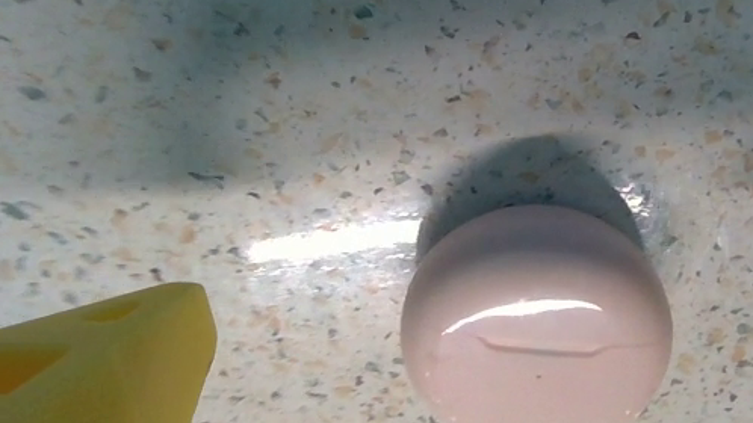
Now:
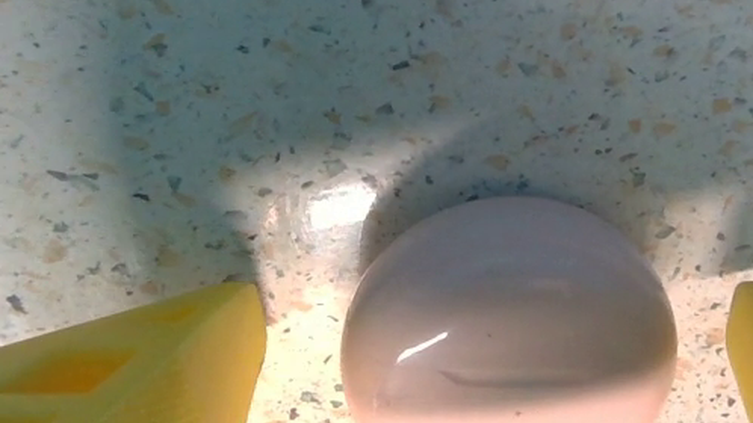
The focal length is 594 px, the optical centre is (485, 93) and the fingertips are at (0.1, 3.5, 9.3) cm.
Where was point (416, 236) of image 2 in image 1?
[463, 233]
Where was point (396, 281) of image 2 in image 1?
[445, 267]
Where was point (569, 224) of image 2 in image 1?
[583, 228]
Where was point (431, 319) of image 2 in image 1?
[471, 298]
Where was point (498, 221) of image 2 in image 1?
[526, 223]
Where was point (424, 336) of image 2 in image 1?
[464, 310]
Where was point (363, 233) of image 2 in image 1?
[420, 231]
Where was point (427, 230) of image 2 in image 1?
[472, 228]
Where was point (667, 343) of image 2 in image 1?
[668, 335]
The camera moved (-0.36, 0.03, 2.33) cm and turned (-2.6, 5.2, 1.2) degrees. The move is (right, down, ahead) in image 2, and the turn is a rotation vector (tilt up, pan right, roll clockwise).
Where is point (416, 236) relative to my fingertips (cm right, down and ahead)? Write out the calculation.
In image 1: (463, 233)
Lens distortion: small
Without the rotation = (463, 233) rotated by (2.6, -5.2, -1.2) degrees = (412, 207)
Parallax in y = 207 − 236 = -29 px
Pixels from centre = 207 − 93 = 114 px
Depth = (focal length × move down − pixels from centre × move ahead) ÷ parallax = (594 × 0.03 − 114 × 2.33) ÷ (-29) = (17.82 − 265.62) ÷ (-29) = -247.8 ÷ (-29) = 8.5 cm
Right of the camera = (x − centre x) × depth ÷ focal length = (416 − 485) × 8.5 ÷ 594 = -1.0 cm
Down from the camera = (y − centre y) × depth ÷ focal length = (236 − 93) × 8.5 ÷ 594 = 2.0 cm
Offset = (right, down, depth) − fingertips = (-1.0, 2.0, 8.5) − (0.1, 3.5, 9.3) = (-1.1, -1.5, -0.8) cm
Between the fingers? maybe
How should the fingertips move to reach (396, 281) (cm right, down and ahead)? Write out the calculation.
In image 1: (445, 267)
Lens distortion: small
Without the rotation = (445, 267) rotated by (2.6, -5.2, -1.2) degrees = (395, 241)
Parallax in y = 241 − 281 = -40 px
Pixels from centre = 241 − 93 = 148 px
Depth = (focal length × move down − pixels from centre × move ahead) ÷ parallax = (594 × 0.03 − 148 × 2.33) ÷ (-40) = (17.82 − 344.84) ÷ (-40) = -327.02 ÷ (-40) = 8.2 cm
Right of the camera = (x − centre x) × depth ÷ focal length = (396 − 485) × 8.2 ÷ 594 = -1.2 cm
Down from the camera = (y − centre y) × depth ÷ focal length = (281 − 93) × 8.2 ÷ 594 = 2.6 cm
Offset = (right, down, depth) − fingertips = (-1.2, 2.6, 8.2) − (0.1, 3.5, 9.3) = (-1.3, -0.9, -1.1) cm
Between the fingers? maybe
